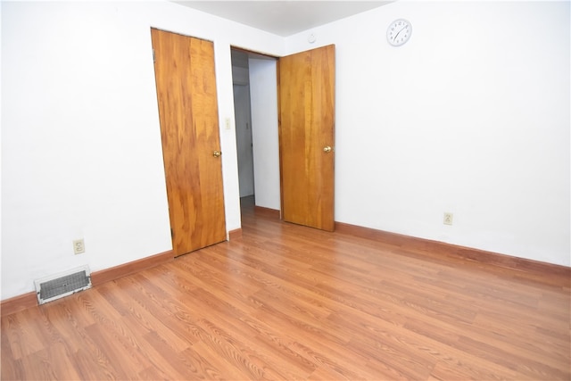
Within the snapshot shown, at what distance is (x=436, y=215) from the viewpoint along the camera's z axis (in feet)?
9.01

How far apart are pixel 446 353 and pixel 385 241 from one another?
160 centimetres

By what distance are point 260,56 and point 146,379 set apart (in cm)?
333

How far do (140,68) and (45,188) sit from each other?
3.77ft

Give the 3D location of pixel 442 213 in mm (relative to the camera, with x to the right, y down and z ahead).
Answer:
(1419, 210, 2713)

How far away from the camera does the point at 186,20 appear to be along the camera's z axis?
267 centimetres

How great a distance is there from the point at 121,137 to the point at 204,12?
1.42m

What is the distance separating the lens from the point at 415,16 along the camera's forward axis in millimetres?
2613

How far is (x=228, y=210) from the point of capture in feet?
10.6

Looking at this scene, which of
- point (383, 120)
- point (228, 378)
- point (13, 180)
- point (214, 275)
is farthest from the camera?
point (383, 120)

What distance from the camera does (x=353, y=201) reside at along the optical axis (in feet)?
10.9

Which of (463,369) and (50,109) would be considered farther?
(50,109)

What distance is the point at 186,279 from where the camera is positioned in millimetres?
2395

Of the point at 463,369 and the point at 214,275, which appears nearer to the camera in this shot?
the point at 463,369

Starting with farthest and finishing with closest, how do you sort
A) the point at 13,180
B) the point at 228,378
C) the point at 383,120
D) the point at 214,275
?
the point at 383,120
the point at 214,275
the point at 13,180
the point at 228,378

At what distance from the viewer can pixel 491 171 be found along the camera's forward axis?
2.41 meters

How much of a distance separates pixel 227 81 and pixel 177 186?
1180 mm

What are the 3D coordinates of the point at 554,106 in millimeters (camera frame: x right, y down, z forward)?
(1898, -592, 2111)

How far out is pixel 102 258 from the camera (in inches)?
92.7

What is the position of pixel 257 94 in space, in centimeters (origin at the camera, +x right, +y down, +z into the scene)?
(-38, -129, 401)

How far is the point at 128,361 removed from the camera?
1530 mm

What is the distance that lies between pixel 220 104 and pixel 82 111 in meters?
1.21
